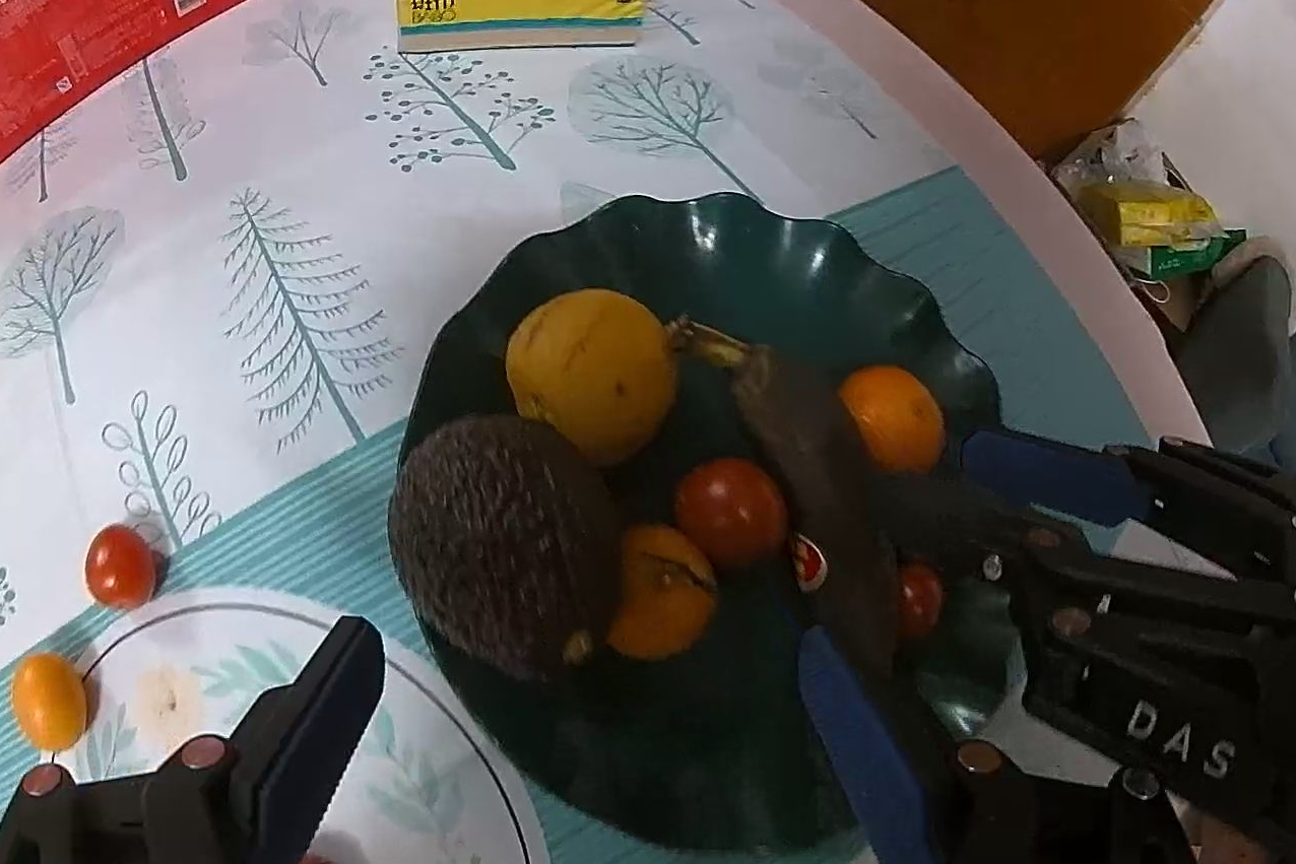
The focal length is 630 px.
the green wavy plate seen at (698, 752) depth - 18.0 centimeters
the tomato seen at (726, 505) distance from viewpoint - 18.4 centimeters
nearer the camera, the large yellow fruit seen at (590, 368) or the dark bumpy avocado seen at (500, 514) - the dark bumpy avocado
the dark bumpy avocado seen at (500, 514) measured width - 5.6 centimeters
